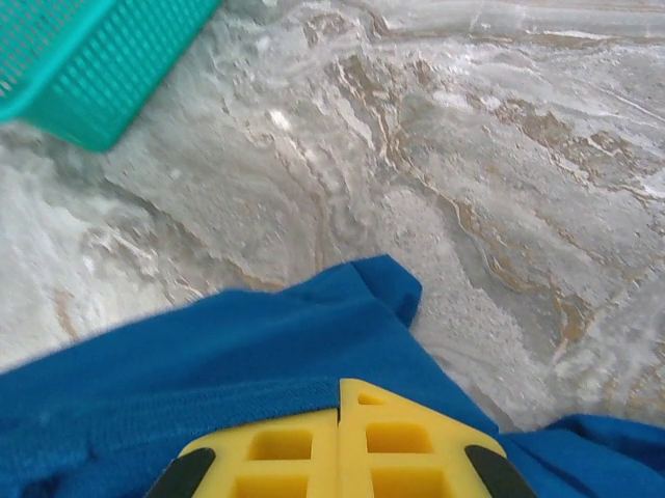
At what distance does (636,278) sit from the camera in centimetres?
25.4

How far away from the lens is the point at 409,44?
14.91 inches

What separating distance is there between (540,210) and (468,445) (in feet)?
0.865

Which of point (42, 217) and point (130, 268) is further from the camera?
point (42, 217)

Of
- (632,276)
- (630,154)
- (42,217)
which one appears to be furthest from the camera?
(42,217)

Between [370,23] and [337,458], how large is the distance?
42.9 centimetres

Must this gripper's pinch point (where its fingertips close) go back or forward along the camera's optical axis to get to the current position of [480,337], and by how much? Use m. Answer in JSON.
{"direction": "forward", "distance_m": 0.172}

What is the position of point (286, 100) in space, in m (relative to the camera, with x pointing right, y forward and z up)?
(-0.046, 0.391, 0.144)

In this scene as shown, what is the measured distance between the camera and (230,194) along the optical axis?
0.364 m

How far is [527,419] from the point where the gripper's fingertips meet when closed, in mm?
198

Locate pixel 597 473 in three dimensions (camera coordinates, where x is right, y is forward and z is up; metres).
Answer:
(0.135, 0.205, -0.115)

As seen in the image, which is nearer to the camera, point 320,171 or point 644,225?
point 644,225

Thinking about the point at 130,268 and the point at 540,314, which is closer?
the point at 540,314

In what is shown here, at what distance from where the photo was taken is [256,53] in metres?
0.428

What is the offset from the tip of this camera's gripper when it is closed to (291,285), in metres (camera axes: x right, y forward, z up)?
(-0.034, 0.220, 0.007)

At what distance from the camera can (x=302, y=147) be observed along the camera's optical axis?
36.3cm

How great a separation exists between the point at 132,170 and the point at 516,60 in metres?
0.374

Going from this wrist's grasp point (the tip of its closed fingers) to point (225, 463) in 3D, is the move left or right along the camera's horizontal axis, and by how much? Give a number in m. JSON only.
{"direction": "left", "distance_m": 0.017}

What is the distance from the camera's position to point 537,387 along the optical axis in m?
0.246

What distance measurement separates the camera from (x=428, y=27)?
0.381 metres

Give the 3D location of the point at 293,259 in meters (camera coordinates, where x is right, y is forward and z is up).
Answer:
(-0.032, 0.322, -0.008)

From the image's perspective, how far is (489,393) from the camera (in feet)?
0.823

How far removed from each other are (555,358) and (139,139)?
0.424 m

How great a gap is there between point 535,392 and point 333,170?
0.222 metres

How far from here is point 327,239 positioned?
1.055ft

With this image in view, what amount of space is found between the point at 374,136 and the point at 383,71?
0.074 meters

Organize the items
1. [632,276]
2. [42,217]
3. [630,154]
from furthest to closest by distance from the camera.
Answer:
[42,217] → [630,154] → [632,276]
